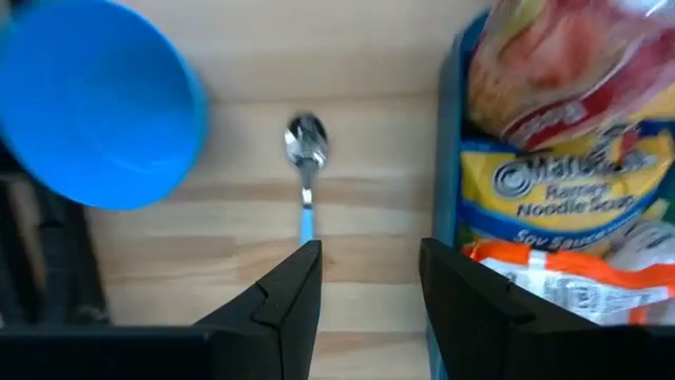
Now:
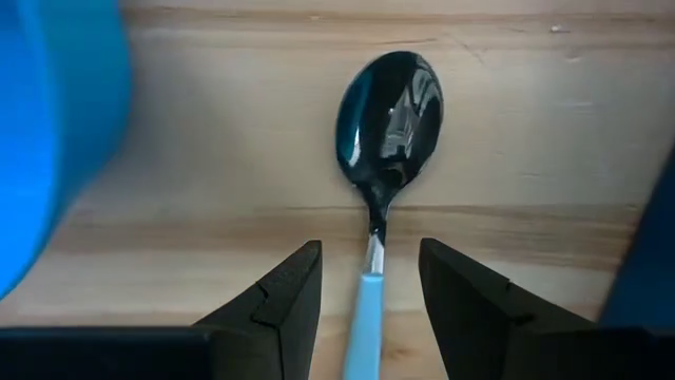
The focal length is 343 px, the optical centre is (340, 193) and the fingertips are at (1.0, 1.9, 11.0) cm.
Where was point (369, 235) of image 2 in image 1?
[304, 190]
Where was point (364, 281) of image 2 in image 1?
[303, 213]
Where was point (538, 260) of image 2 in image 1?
[389, 206]
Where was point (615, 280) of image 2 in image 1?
[432, 217]
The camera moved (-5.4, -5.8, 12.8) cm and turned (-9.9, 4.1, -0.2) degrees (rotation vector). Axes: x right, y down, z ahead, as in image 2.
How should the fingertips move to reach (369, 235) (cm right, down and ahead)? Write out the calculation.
Same point in image 1: (304, 190)
Lens distortion: small
Corrected for the turn = (304, 190) rotated by (9.9, -4.1, 0.2) degrees = (278, 129)
Disparity in y = 129 - 235 = -106 px
Pixels from centre = 129 - 193 = -64 px
Depth = (focal length * move down - pixels from centre * move ahead) / disparity = (343 * (-5.8) - (-64) * 12.8) / (-106) = (-1989.4 - (-819.2)) / (-106) = -1170.2 / (-106) = 11.0 cm
Right of the camera = (x - centre x) * depth / focal length = (369 - 340) * 11.0 / 343 = 0.9 cm
Down from the camera = (y - centre y) * depth / focal length = (235 - 193) * 11.0 / 343 = 1.3 cm
Offset = (right, down, depth) - fingertips = (0.9, 1.3, 11.0) - (1.0, 1.9, 11.0) = (-0.1, -0.6, 0.0) cm
Between the fingers? yes
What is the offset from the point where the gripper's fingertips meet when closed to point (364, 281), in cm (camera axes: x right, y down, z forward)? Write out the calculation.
Same point in image 1: (303, 213)
Lens distortion: small
Corrected for the turn = (303, 213) rotated by (9.9, -4.1, 0.2) degrees = (278, 153)
Disparity in y = 153 - 281 = -128 px
Pixels from centre = 153 - 193 = -40 px
Depth = (focal length * move down - pixels from centre * move ahead) / disparity = (343 * (-5.8) - (-40) * 12.8) / (-128) = (-1989.4 - (-512)) / (-128) = -1477.4 / (-128) = 11.5 cm
Right of the camera = (x - centre x) * depth / focal length = (364 - 340) * 11.5 / 343 = 0.8 cm
Down from the camera = (y - centre y) * depth / focal length = (281 - 193) * 11.5 / 343 = 3.0 cm
Offset = (right, down, depth) - fingertips = (0.8, 3.0, 11.5) - (1.0, 1.9, 11.0) = (-0.2, 1.1, 0.5) cm
Between the fingers? maybe
